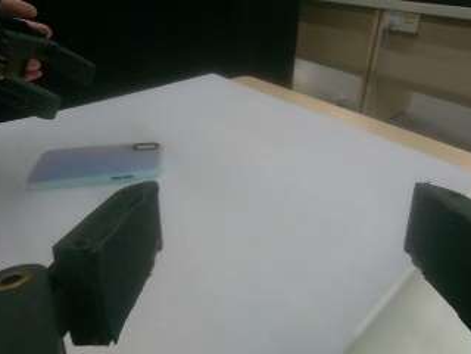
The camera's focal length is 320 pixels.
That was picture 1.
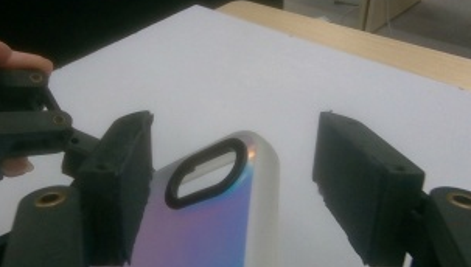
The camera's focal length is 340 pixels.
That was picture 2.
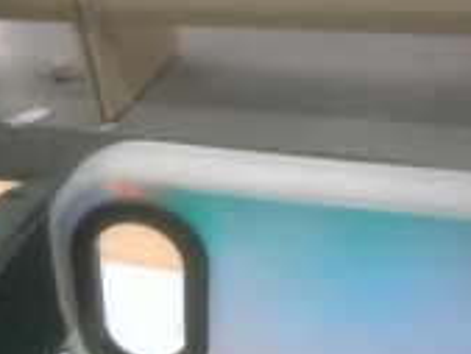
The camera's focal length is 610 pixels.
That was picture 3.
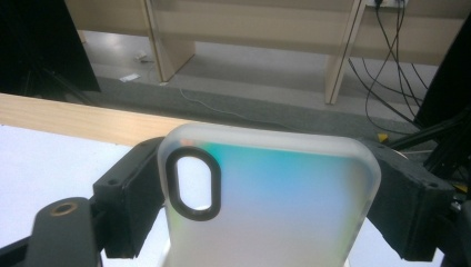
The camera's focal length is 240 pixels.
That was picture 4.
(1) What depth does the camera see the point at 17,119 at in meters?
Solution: 0.408m.
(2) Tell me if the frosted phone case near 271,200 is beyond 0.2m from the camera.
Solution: Nope.
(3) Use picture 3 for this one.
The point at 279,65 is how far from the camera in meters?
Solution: 2.194m.
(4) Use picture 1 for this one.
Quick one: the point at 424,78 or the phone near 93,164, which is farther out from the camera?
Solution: The point at 424,78.
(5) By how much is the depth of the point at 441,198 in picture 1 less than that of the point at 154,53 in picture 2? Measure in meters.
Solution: 0.357m.
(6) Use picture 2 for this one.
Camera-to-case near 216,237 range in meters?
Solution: 0.082m.
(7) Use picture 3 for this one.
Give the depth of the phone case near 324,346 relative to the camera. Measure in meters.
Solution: 0.083m.
